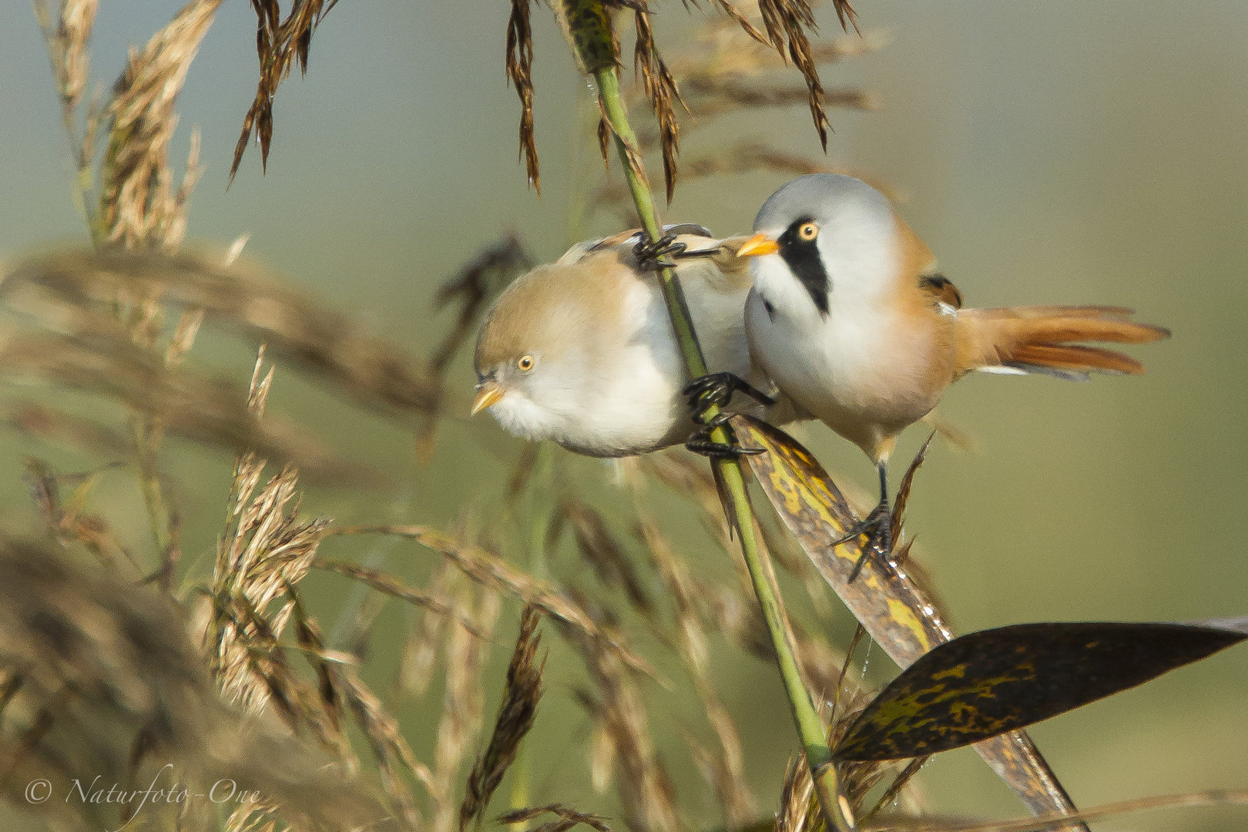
The bearded reedling bird located at (x=889, y=323) has a depth from the camera of 0.354 m.
